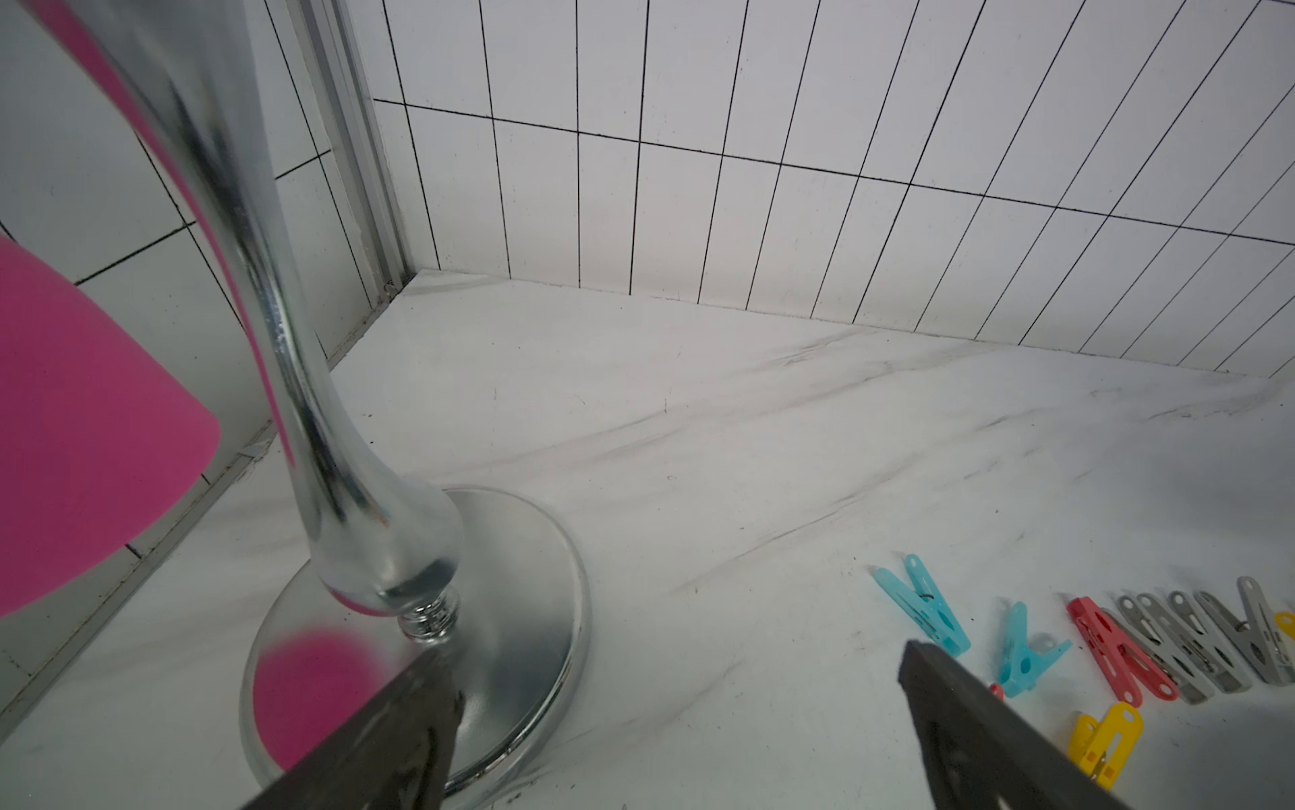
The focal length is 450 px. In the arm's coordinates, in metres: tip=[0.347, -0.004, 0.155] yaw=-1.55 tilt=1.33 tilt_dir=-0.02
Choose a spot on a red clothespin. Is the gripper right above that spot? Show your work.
Red clothespin: at (1121, 659)
Where the gripper would land: below the image
Offset right in the image ≈ 0.278 m
Offset up in the image ≈ 0.065 m
Image right, in the arm's axes = (cos(yaw), sin(yaw)) = (cos(-1.55), sin(-1.55)) = (0.021, -1.000)
Image up, in the arm's axes = (-sin(yaw), cos(yaw)) = (1.000, 0.021)
Move = offset right × image right + offset up × image up = 0.278 × (0.021, -1.000) + 0.065 × (1.000, 0.021) = (0.071, -0.277) m
Target = tip + move = (0.347, -0.004) + (0.071, -0.277) = (0.418, -0.281) m
Length of the move = √(0.071² + (-0.277)²) = 0.286 m
Lined up (within 0.02 m)? 0.286 ≥ 0.02, so no
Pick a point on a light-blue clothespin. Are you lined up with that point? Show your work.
Light-blue clothespin: at (924, 605)
Where the gripper would land: below the image
Offset right in the image ≈ 0.170 m
Offset up in the image ≈ 0.089 m
Image right, in the arm's axes = (cos(yaw), sin(yaw)) = (cos(-1.55), sin(-1.55)) = (0.021, -1.000)
Image up, in the arm's axes = (-sin(yaw), cos(yaw)) = (1.000, 0.021)
Move = offset right × image right + offset up × image up = 0.170 × (0.021, -1.000) + 0.089 × (1.000, 0.021) = (0.093, -0.168) m
Target = tip + move = (0.347, -0.004) + (0.093, -0.168) = (0.440, -0.172) m
Length of the move = √(0.093² + (-0.168)²) = 0.192 m
Lined up (within 0.02 m)? 0.192 ≥ 0.02, so no
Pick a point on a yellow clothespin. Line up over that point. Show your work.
Yellow clothespin: at (1099, 744)
Where the gripper would land: below the image
Offset right in the image ≈ 0.231 m
Offset up in the image ≈ 0.025 m
Image right, in the arm's axes = (cos(yaw), sin(yaw)) = (cos(-1.55), sin(-1.55)) = (0.021, -1.000)
Image up, in the arm's axes = (-sin(yaw), cos(yaw)) = (1.000, 0.021)
Move = offset right × image right + offset up × image up = 0.231 × (0.021, -1.000) + 0.025 × (1.000, 0.021) = (0.030, -0.230) m
Target = tip + move = (0.347, -0.004) + (0.030, -0.230) = (0.377, -0.234) m
Length of the move = √(0.030² + (-0.230)²) = 0.232 m
Already lined up (within 0.02 m)? 0.232 ≥ 0.02, so no
